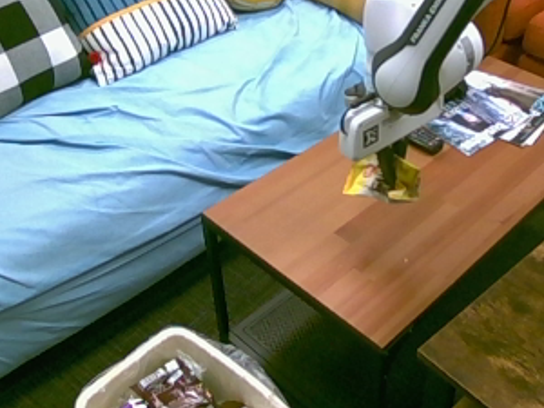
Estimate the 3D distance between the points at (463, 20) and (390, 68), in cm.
11.8
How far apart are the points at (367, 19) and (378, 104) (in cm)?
13.3
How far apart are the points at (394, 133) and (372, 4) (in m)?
0.218
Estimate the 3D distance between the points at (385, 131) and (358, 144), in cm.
5.7
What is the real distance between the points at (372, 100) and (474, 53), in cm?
17.5
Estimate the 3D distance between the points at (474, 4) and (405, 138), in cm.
36.4
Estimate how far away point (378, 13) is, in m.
0.992
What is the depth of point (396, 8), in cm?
98.2
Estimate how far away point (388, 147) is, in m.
1.133
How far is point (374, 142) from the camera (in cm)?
109.0
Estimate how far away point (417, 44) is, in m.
0.884
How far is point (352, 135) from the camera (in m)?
1.055
